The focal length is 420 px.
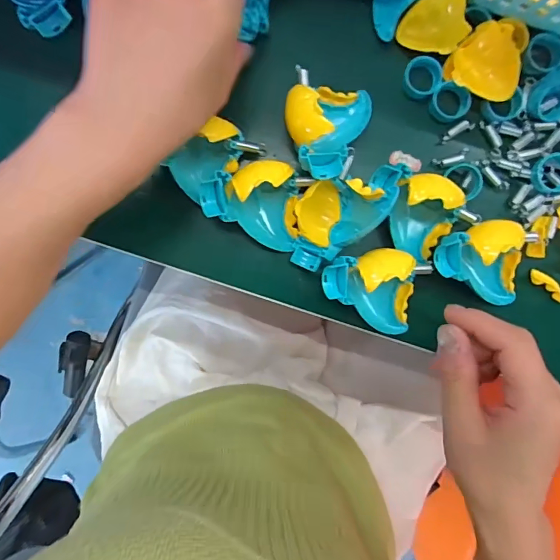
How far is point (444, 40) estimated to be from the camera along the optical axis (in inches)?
11.25

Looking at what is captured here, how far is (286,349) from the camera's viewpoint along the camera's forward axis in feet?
1.55

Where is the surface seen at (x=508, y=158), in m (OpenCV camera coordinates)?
(0.161, -0.085, 0.293)

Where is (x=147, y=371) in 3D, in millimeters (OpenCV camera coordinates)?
(-153, 105, 479)

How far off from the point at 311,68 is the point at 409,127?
0.275 feet

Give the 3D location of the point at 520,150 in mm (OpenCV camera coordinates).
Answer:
(169, -91, 292)

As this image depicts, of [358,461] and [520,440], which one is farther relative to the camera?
[358,461]

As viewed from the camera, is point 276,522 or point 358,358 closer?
point 276,522

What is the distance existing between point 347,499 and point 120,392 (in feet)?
0.94

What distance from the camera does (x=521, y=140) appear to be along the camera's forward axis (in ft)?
0.95

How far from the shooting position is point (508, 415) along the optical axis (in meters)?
0.22

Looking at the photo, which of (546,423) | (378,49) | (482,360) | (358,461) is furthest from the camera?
(358,461)

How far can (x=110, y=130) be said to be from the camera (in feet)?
0.66

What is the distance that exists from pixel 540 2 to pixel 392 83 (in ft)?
0.32

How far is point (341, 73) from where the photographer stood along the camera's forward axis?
0.30 m

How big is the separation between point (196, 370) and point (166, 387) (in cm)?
4.1

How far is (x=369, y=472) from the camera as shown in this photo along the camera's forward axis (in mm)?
410

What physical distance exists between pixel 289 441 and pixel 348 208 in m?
0.20

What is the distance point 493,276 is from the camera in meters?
0.30

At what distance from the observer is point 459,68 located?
0.28 meters

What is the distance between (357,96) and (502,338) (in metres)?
0.18

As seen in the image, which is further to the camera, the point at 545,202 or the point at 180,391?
the point at 180,391

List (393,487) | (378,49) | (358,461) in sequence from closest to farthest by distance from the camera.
(378,49)
(358,461)
(393,487)
